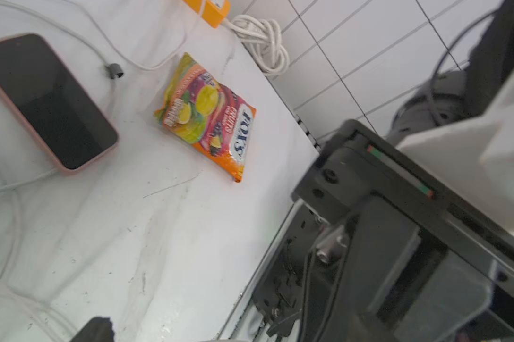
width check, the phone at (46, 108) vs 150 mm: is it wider No.
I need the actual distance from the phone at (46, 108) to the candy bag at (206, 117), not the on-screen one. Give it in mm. 196 mm.
